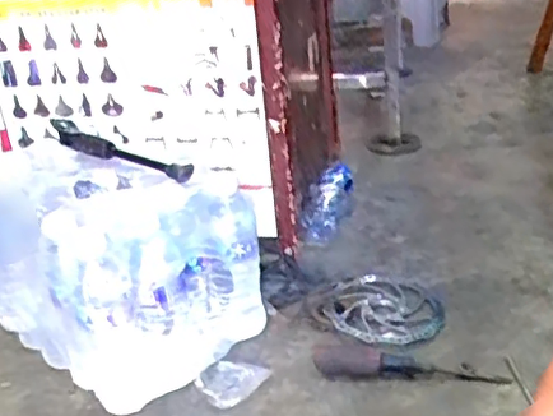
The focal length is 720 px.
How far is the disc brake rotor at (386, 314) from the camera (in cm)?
92.8
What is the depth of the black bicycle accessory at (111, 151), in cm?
92.6
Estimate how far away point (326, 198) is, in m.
1.14
